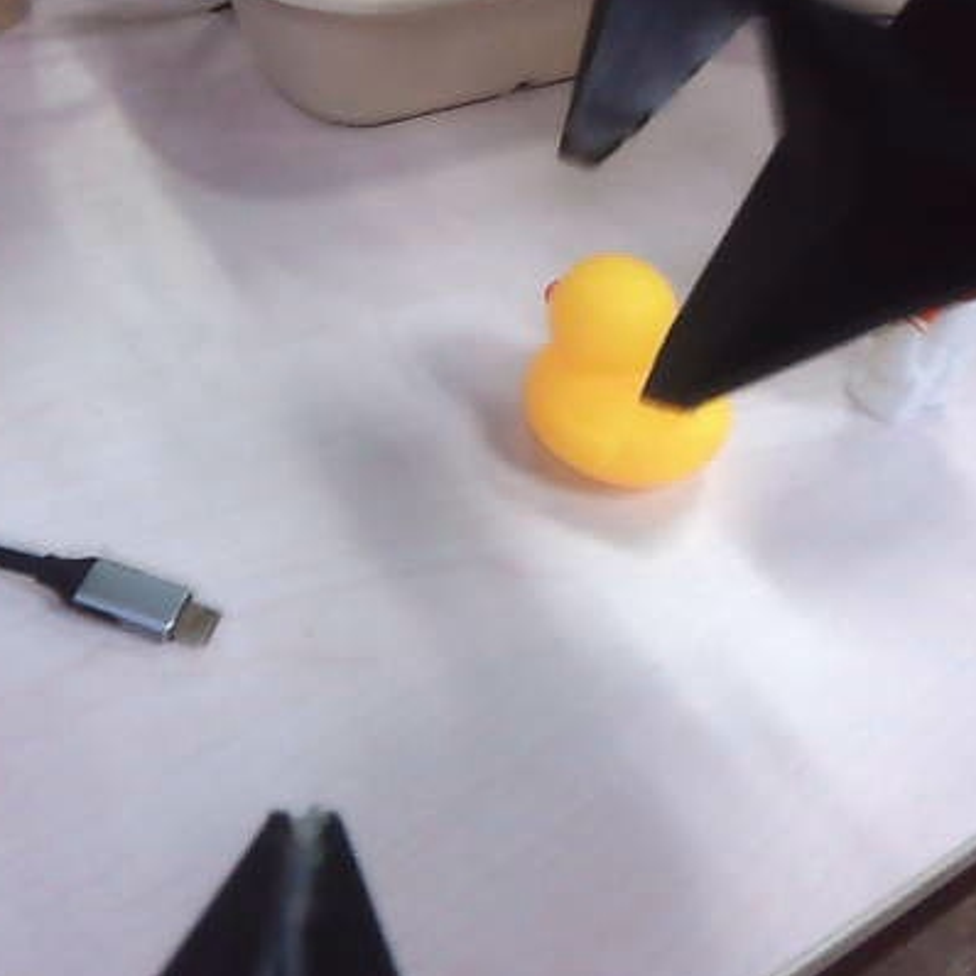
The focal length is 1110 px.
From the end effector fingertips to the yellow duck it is 163 millimetres.
